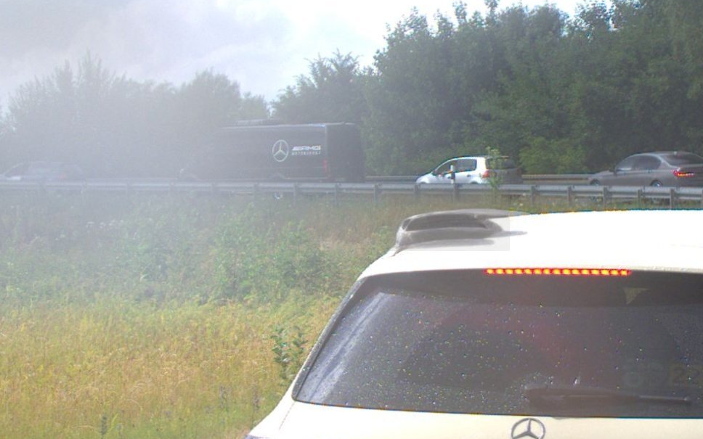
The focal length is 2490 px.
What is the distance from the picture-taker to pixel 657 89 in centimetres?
8011

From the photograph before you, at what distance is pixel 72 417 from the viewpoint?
18.1 metres

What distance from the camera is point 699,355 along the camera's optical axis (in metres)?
5.68

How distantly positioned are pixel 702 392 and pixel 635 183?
203 feet

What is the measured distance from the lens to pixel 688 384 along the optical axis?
5.59m

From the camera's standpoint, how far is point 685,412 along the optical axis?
5559 millimetres

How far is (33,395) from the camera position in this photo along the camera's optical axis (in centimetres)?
1911

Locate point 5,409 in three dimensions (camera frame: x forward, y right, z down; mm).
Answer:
(19103, -2669, 1454)

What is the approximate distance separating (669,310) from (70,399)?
1366cm

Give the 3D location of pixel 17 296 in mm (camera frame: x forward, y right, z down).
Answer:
(31095, -4192, 959)

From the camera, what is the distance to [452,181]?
7562cm

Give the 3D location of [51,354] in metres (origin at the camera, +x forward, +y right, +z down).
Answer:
(22.56, -2.73, 1.22)

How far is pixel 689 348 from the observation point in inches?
222

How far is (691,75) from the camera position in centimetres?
7984
